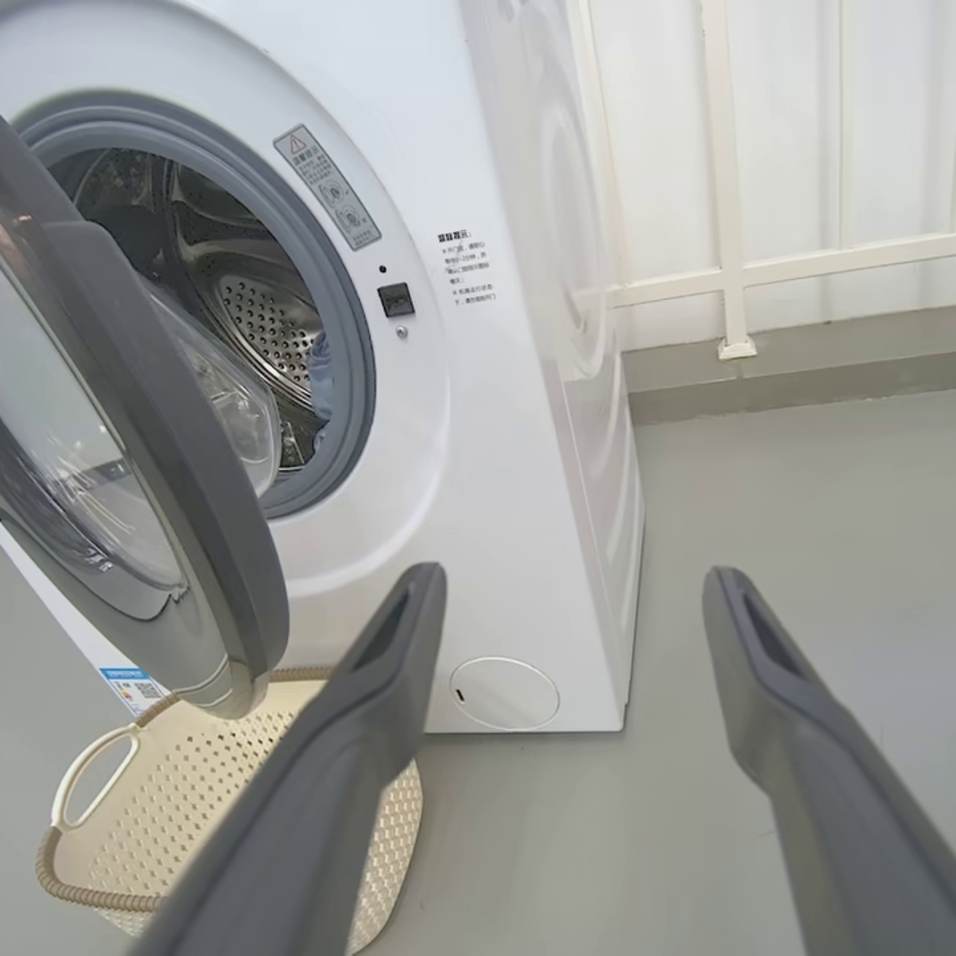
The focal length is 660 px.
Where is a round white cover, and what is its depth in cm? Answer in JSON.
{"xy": [503, 691], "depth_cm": 60.7}
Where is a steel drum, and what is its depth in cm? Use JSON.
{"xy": [263, 318], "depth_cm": 79.9}
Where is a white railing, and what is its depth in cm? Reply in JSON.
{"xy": [902, 239], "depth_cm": 112.7}
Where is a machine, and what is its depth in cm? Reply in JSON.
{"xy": [530, 264], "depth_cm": 43.6}
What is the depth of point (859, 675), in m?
0.640
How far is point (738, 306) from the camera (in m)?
1.168
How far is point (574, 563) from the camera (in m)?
0.520
